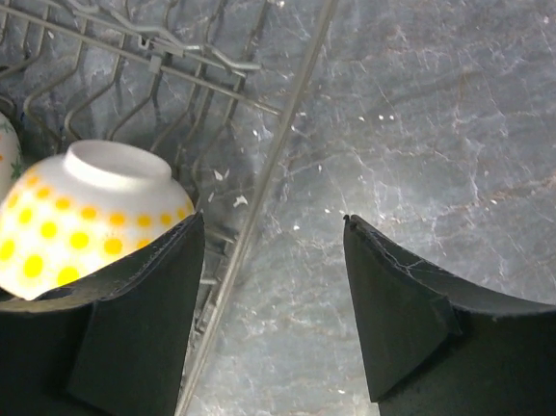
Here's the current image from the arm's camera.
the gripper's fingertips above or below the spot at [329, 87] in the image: Below.
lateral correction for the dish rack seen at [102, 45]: Left 11.9 cm.
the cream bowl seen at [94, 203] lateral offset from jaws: Left 8.4 cm.
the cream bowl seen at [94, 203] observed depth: 17.5 cm.
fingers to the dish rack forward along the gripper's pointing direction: 15.8 cm.
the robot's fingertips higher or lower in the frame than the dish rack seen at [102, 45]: Lower.
